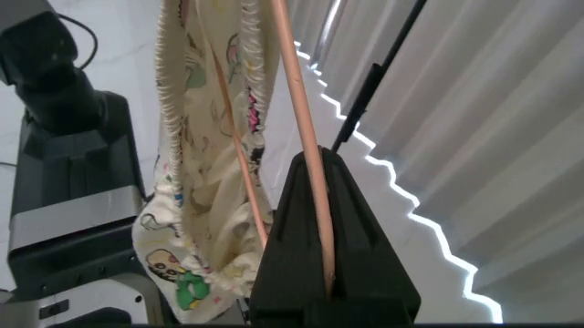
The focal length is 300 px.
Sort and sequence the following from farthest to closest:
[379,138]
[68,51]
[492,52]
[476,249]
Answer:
[379,138]
[476,249]
[492,52]
[68,51]

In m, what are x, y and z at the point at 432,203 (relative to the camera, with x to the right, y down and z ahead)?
(0.692, 0.187, 1.426)

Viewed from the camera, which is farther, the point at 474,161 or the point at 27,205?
the point at 474,161

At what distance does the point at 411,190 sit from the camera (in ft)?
5.023

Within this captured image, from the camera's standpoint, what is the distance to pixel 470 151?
4.053 feet

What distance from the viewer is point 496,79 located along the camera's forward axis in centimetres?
108.6

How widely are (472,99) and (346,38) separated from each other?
2.865 ft

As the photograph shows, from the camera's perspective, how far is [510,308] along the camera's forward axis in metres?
1.201

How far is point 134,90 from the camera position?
4.962 ft

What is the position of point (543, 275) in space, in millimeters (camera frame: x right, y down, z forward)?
(935, 409, 1073)

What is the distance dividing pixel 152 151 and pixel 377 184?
3.612ft

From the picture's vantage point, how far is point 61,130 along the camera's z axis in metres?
0.418

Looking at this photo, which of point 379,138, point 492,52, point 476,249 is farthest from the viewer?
point 379,138

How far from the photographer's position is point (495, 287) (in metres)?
1.224

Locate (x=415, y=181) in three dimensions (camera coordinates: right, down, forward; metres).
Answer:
(0.638, 0.085, 1.502)

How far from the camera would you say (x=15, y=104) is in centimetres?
130.3

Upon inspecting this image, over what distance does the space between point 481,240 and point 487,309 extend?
0.284 meters

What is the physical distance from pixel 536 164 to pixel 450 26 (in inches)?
24.94

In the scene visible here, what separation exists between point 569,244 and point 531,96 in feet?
1.707

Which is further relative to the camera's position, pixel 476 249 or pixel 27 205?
pixel 476 249

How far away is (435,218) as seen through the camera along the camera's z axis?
143.0cm

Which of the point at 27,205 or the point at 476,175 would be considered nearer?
the point at 27,205

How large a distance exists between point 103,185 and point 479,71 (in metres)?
1.304
